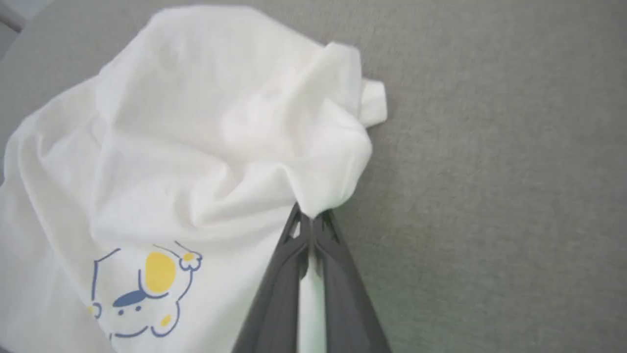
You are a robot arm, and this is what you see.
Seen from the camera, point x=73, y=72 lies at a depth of 23.8 cm.
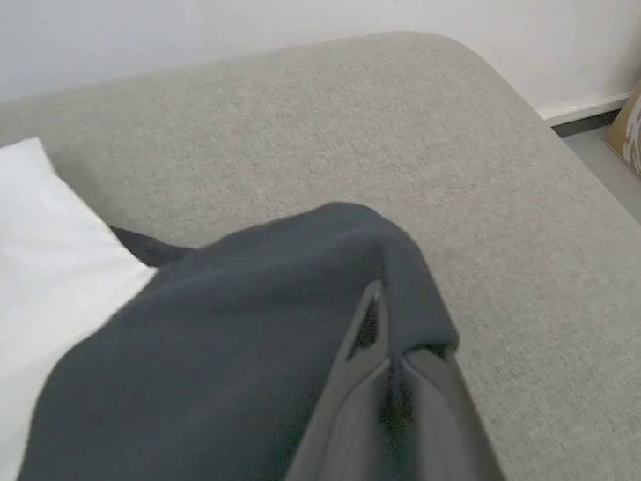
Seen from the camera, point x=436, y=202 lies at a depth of 27.3 cm.
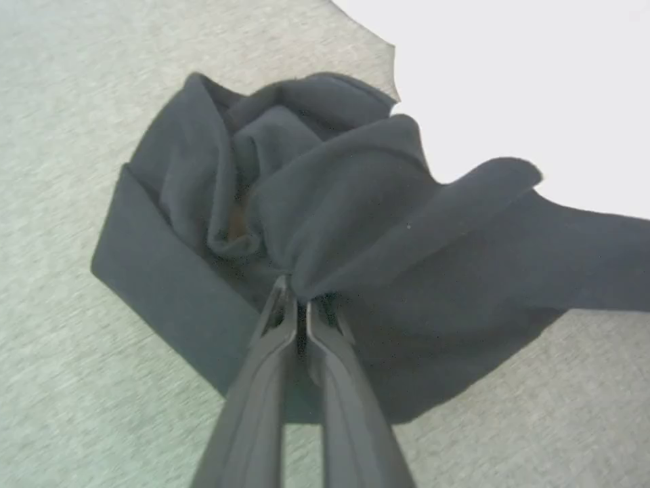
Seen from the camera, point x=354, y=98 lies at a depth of 14.6 cm.
